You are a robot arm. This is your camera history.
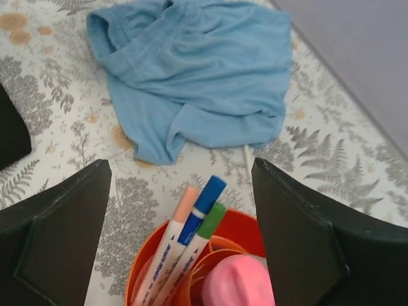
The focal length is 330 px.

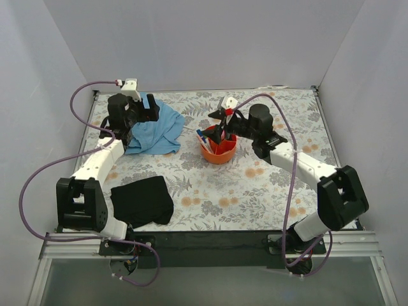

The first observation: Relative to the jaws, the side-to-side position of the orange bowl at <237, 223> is 5 cm to the right.
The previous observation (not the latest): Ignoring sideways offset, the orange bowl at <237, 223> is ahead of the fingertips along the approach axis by 4 cm.
